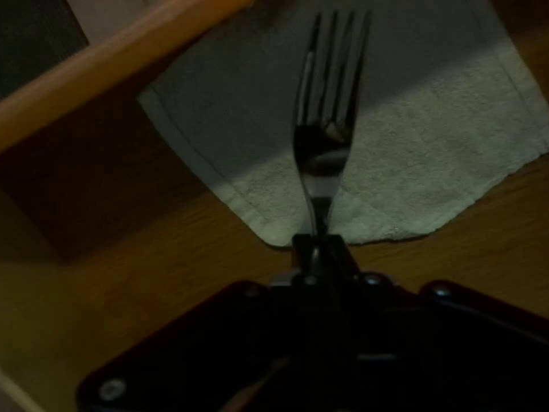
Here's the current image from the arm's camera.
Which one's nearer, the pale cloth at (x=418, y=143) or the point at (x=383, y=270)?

pale cloth at (x=418, y=143)

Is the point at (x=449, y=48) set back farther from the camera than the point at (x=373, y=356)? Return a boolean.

true

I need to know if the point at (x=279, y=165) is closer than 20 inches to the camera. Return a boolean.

true

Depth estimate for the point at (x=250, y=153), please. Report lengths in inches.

12.8

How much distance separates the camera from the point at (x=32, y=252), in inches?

13.2

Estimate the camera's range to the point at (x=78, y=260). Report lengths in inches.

14.2

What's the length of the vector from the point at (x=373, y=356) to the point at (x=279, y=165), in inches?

9.4

